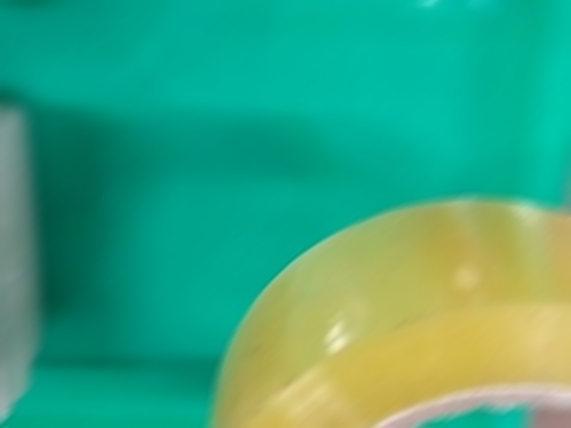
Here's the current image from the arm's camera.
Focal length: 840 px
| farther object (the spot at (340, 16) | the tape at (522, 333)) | The spot at (340, 16) |
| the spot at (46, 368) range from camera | 12.5in |
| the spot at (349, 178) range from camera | 11.1in |
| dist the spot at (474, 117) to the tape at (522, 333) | 6.4in |
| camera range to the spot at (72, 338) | 12.3in |
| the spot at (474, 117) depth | 10.7in |
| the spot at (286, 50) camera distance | 10.4in |
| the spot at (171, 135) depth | 10.9in |
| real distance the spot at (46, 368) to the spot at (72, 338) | 0.7in |
